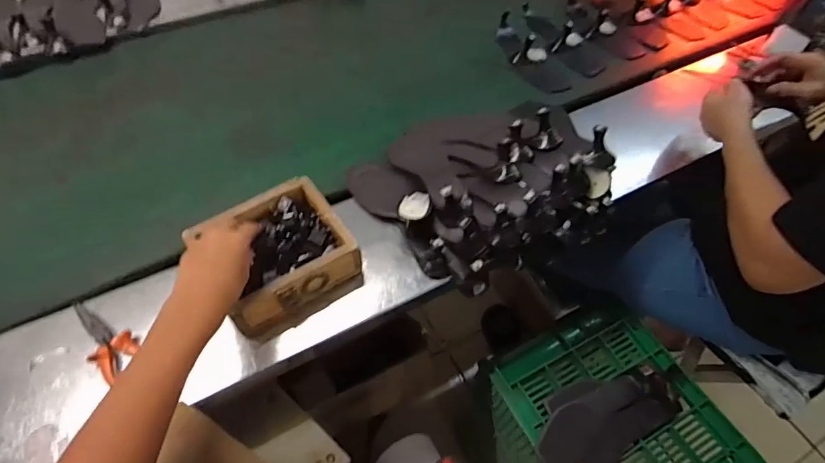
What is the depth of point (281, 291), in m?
0.57
